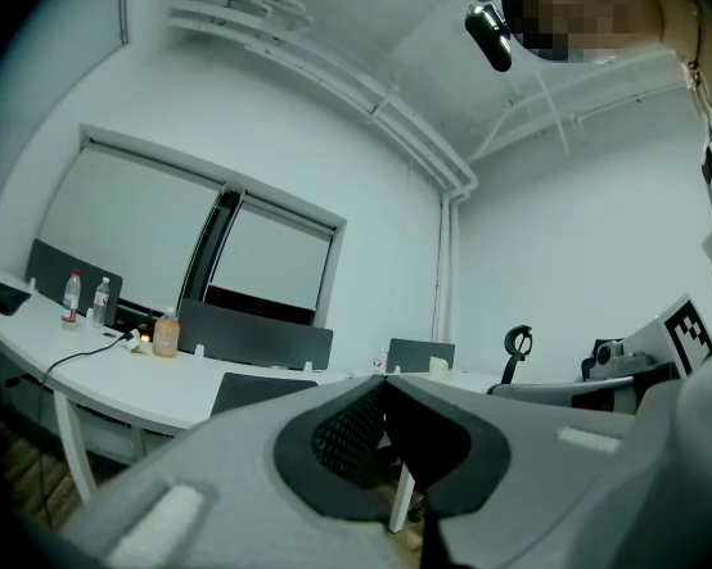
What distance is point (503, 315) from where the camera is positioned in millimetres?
1452

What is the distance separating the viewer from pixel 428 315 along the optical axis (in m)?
1.693

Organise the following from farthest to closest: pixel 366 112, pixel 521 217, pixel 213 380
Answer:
pixel 521 217, pixel 366 112, pixel 213 380

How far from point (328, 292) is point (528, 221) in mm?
1958

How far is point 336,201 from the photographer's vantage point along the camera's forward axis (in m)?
1.318

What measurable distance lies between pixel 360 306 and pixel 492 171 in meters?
2.309

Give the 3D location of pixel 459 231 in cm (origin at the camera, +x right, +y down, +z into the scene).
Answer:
(122.1, -63.5, 206.4)

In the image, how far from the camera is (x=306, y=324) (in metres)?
1.360

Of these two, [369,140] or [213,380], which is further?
[369,140]

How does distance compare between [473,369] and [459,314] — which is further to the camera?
[459,314]

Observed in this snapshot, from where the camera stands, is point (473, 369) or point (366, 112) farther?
point (473, 369)

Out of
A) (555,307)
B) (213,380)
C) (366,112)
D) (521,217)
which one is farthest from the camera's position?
(521,217)

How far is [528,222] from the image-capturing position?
4.580 ft

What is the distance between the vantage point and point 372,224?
146.3 centimetres

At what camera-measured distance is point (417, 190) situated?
183.9 centimetres

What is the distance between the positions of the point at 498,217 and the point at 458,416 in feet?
7.625

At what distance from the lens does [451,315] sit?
1757 millimetres

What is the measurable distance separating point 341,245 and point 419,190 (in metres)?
1.206

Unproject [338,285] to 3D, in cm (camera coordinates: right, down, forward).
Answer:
(-11.2, 0.8, 124.9)

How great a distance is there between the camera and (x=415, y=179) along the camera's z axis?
1.862m

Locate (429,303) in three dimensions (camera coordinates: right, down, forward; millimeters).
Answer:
(686, 182, 1717)

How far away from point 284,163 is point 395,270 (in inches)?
44.00

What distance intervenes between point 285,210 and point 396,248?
0.901 metres
